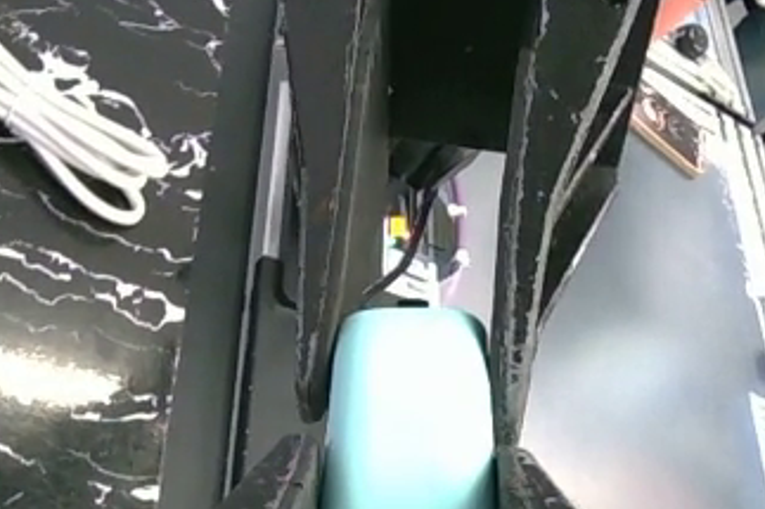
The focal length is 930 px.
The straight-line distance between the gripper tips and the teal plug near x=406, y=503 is 22 mm.
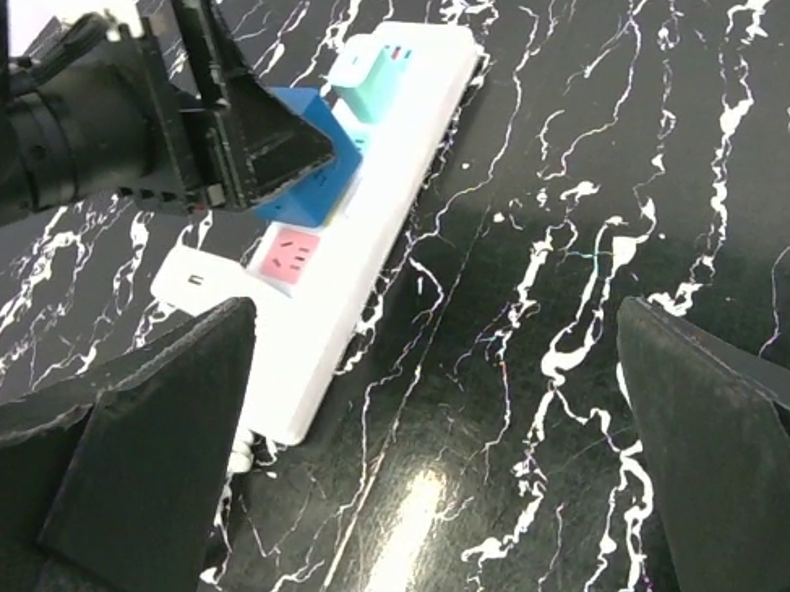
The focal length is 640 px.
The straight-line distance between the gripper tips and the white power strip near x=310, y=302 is 246 mm.
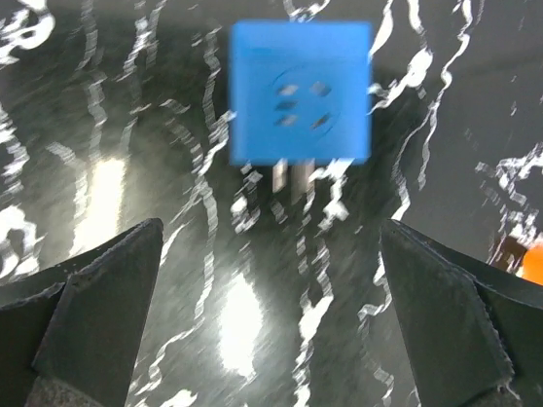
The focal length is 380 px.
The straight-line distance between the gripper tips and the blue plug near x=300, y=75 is 63 mm.
